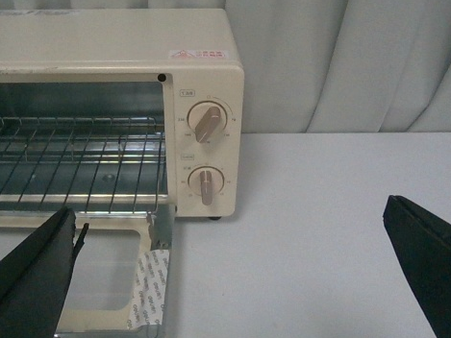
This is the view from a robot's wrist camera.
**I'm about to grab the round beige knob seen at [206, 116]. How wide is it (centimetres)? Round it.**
3 centimetres

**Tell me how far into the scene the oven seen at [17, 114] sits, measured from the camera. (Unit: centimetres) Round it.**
It's roughly 54 centimetres from the lens.

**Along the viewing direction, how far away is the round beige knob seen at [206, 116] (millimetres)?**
Roughly 349 millimetres from the viewpoint.

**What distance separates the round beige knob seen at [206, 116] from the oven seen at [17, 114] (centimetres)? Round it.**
Somewhere around 32 centimetres.

